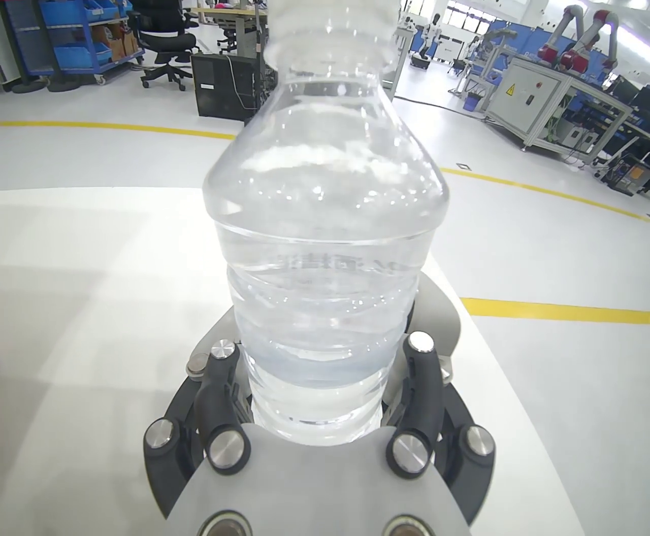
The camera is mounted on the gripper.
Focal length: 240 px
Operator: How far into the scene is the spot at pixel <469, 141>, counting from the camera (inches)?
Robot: Around 103.7 inches
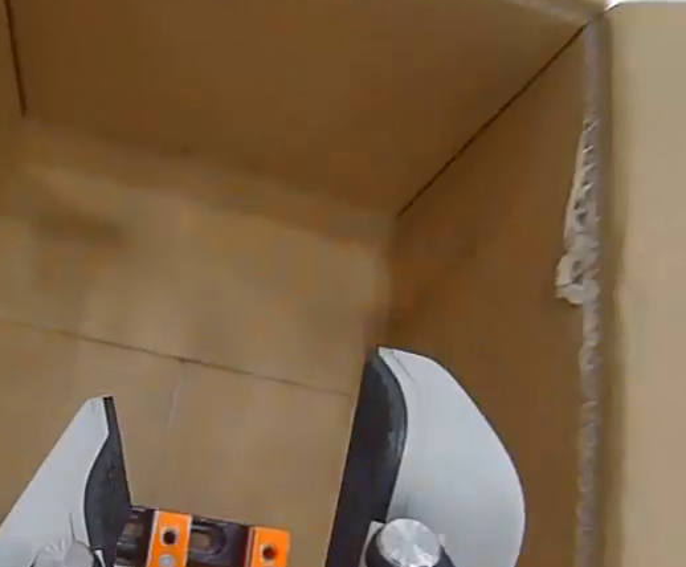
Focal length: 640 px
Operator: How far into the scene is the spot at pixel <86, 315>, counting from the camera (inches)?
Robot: Around 12.3 inches
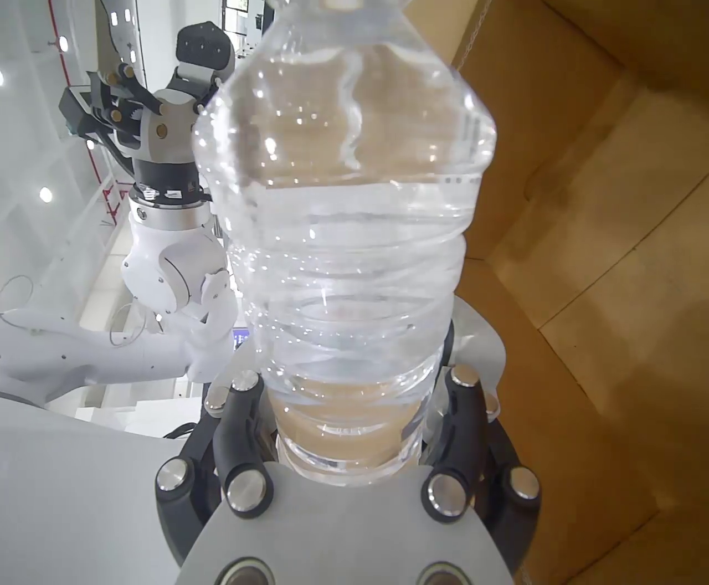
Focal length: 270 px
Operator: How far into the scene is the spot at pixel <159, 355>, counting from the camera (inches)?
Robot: Around 17.1 inches
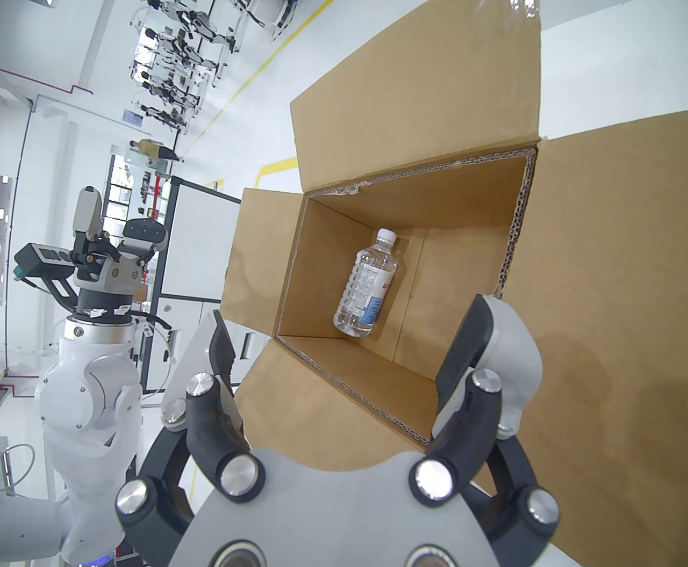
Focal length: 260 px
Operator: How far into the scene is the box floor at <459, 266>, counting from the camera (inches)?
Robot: Around 14.2 inches
